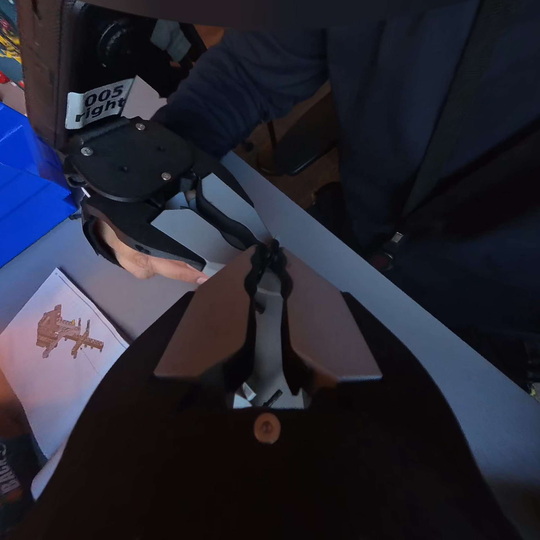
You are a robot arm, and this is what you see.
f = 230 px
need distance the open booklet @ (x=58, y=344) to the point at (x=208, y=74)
The distance is about 36.8 centimeters.

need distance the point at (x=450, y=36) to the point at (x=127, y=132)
The distance is about 21.2 centimeters.

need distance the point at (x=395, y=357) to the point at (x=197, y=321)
The distance is about 6.6 centimeters.

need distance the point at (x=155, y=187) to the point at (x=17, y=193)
The distance is about 29.1 centimeters.

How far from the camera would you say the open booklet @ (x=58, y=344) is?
Maybe 27.2 centimeters.

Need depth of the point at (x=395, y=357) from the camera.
Roughly 6.9 centimeters.

